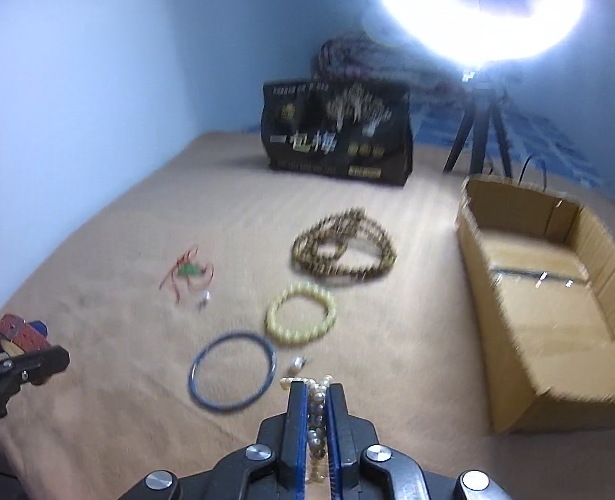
The distance between the lens and the surface at (224, 248) is 34.2 centimetres.
Relative to the camera, the surface at (47, 348) sits at a depth of 13.7 centimetres.
The vector from the surface at (506, 298) to the surface at (109, 410) has a length of 35.2 centimetres.
The 3D distance between the surface at (144, 171) and the surface at (47, 348) comes to 56.4 centimetres.
Seen from the camera, the surface at (144, 171) lies at a depth of 61.3 centimetres.
The distance of the surface at (224, 248) from the surface at (317, 285) is about 12.1 centimetres.
